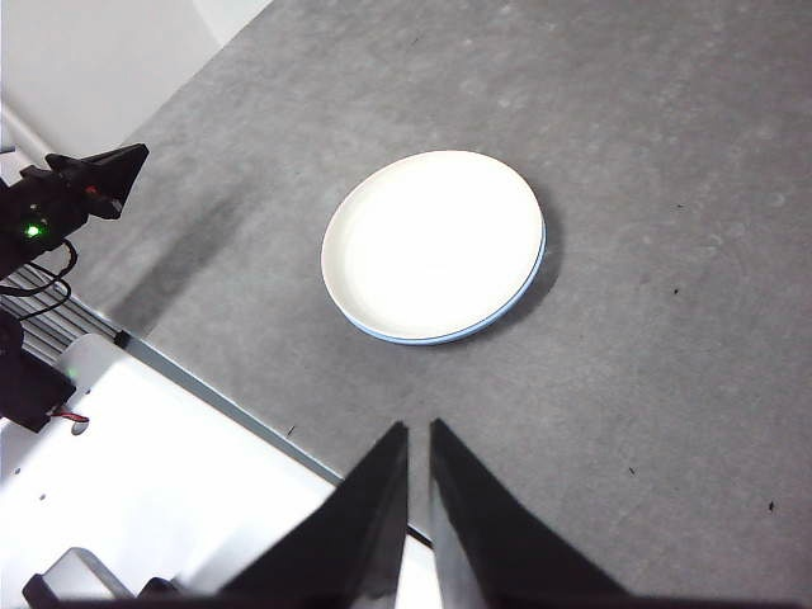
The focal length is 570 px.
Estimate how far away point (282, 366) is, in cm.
52.2
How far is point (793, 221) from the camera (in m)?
0.45
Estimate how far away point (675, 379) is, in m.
0.41
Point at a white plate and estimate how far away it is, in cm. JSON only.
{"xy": [433, 248], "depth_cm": 53.0}
